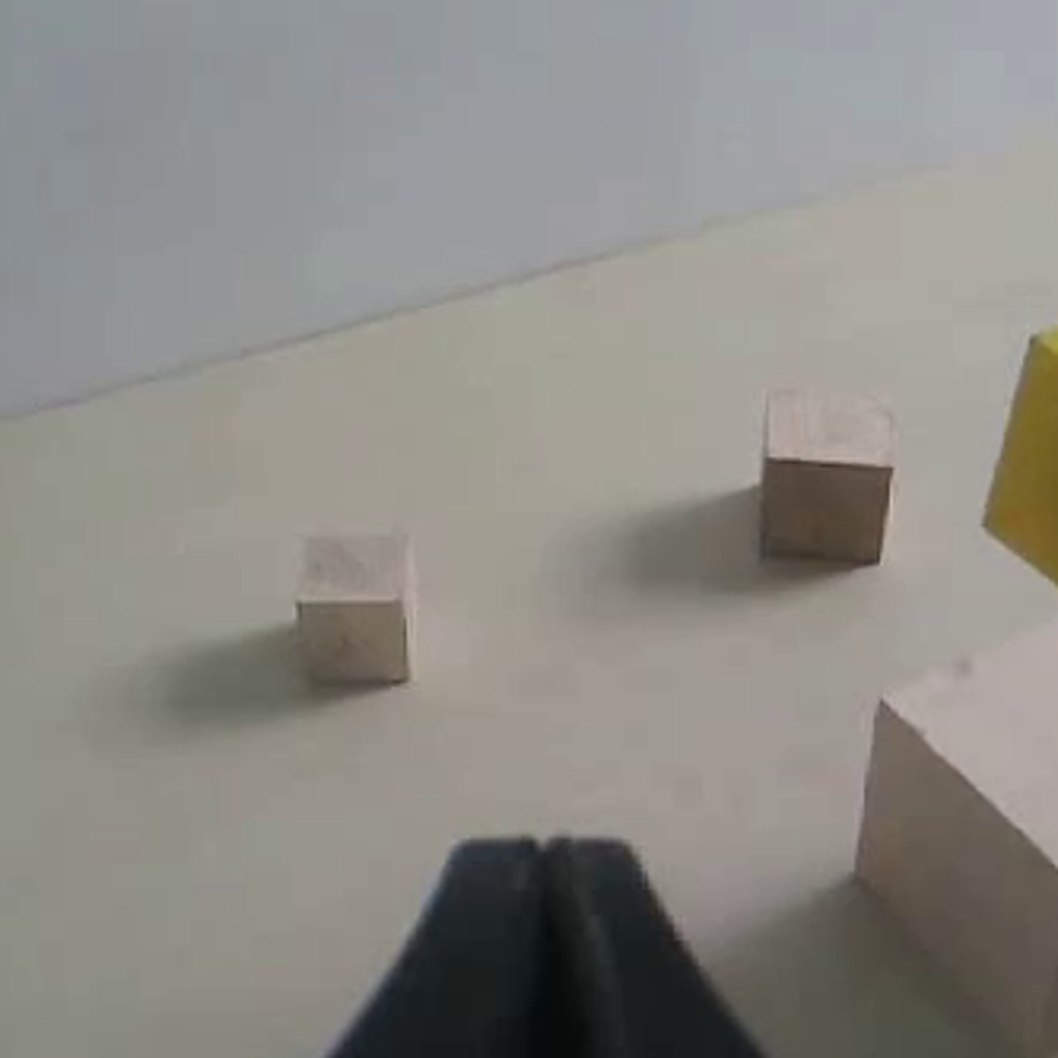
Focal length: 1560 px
the medium-small cube at pixel (360, 586) real width (cm) = 4.2
measured depth of the medium-small cube at pixel (360, 586) (cm) = 56.2
